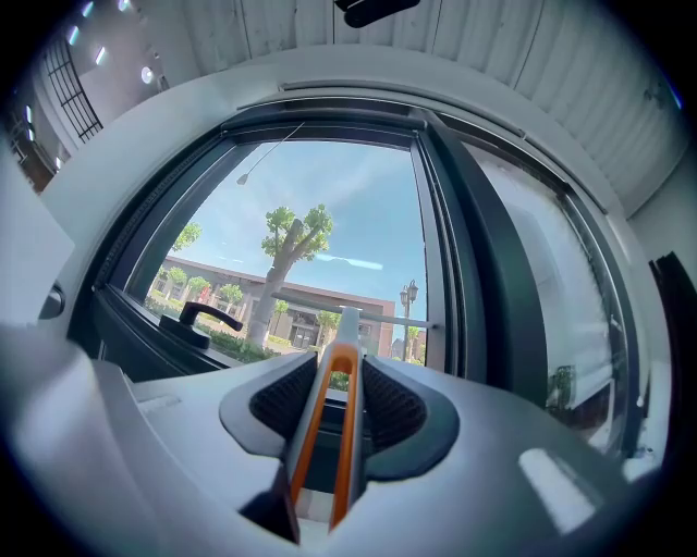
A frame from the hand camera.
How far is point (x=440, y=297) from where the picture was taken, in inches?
Looks like 8.5 inches.
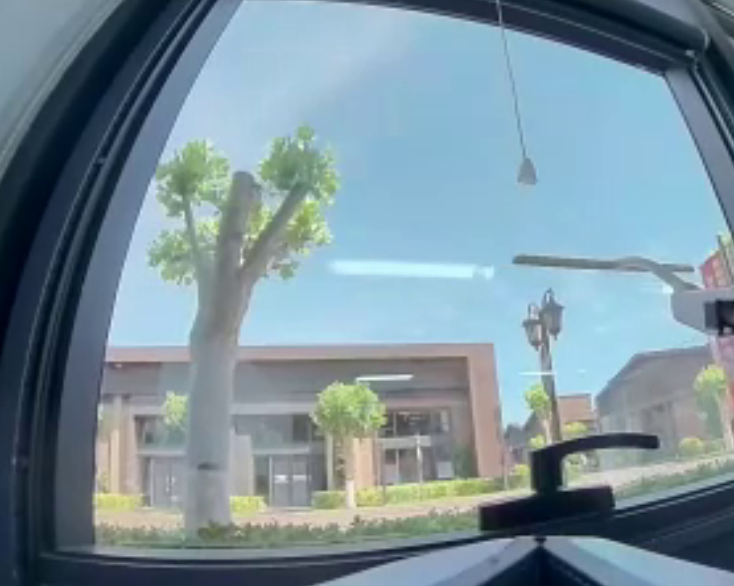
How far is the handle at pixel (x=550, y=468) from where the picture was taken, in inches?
Looks like 11.1 inches.
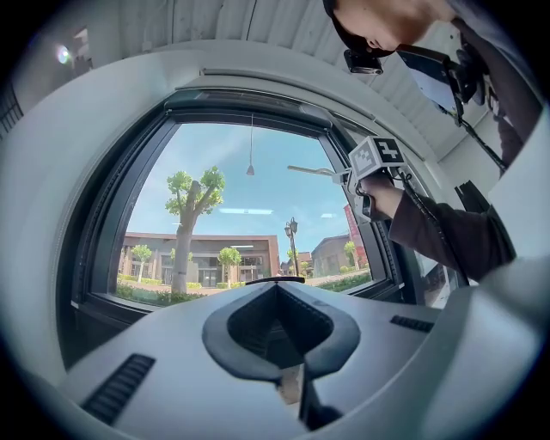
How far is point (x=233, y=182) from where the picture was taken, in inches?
Looks like 15.0 inches.
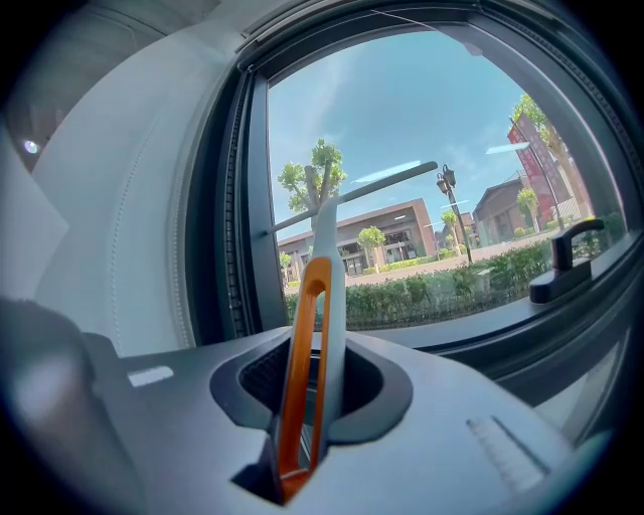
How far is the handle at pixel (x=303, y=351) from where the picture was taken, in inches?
Looks like 3.3 inches.
